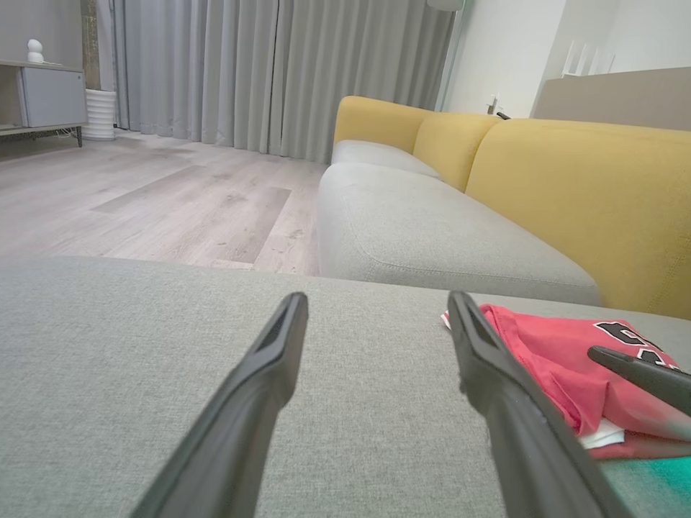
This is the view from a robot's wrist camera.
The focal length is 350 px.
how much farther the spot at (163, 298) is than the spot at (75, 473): 16 cm.
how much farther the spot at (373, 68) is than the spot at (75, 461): 312 cm.
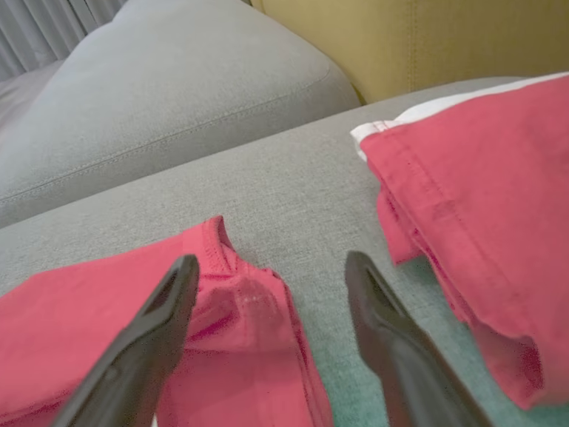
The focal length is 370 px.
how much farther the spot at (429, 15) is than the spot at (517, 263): 27 cm.
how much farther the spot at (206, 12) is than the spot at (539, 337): 75 cm.
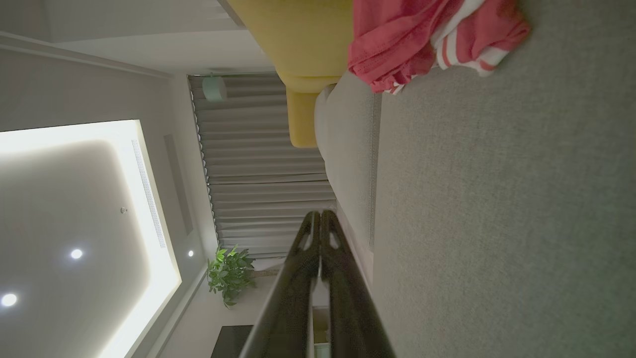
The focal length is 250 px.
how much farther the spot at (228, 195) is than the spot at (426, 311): 365 cm.
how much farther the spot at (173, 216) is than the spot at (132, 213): 78 cm.
